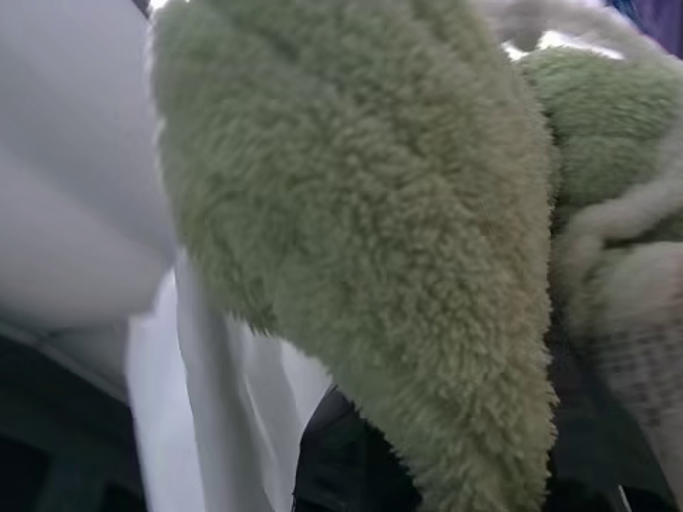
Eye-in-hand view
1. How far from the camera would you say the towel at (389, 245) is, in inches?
2.2in
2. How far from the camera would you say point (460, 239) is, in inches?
2.2in
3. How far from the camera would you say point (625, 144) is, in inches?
3.5in
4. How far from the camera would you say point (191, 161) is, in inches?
2.4in
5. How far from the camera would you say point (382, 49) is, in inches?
2.3in
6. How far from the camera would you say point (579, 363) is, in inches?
2.7in
